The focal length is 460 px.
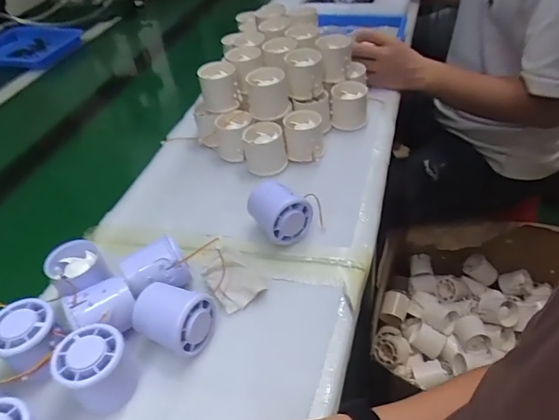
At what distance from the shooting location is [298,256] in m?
0.499

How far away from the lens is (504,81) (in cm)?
74.6

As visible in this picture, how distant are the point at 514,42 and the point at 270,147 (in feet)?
1.614

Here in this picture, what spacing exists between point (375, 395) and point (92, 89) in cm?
115.1

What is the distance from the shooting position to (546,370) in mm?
215

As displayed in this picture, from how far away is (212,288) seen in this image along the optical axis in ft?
1.542

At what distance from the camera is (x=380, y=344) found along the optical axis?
88.4 centimetres

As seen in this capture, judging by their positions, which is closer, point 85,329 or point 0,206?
point 85,329

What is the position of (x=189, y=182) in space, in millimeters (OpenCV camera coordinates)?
(-121, -36, 610)

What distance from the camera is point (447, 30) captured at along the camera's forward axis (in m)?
1.641

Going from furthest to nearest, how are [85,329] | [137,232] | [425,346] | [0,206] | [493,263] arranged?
[0,206], [493,263], [425,346], [137,232], [85,329]

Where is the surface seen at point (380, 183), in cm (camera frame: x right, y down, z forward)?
(13.0, -3.4, 59.2)

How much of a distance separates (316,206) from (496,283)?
71.9 cm

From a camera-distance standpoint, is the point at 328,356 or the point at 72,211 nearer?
the point at 328,356

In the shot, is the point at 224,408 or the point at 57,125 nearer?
the point at 224,408

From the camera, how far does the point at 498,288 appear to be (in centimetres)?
104.5

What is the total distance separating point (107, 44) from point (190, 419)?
111.9 centimetres

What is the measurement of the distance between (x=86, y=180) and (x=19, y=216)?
0.836 ft

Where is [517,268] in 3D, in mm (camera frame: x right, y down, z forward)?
(531, 131, 1021)

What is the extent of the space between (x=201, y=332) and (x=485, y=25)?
78.7cm

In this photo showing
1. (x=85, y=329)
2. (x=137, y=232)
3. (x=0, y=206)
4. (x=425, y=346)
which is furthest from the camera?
(x=0, y=206)

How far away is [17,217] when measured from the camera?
1597 millimetres

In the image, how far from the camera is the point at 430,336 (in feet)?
2.998
